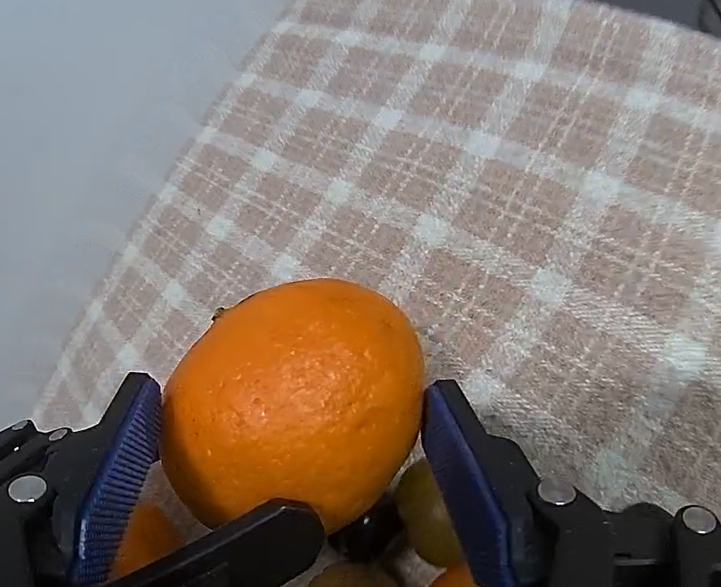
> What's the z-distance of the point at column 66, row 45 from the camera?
about 20.9 cm
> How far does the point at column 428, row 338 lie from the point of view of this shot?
about 17.3 cm
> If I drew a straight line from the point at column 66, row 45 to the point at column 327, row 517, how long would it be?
about 24.3 cm
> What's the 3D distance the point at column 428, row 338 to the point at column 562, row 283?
about 4.8 cm
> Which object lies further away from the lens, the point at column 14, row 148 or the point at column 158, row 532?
the point at column 14, row 148
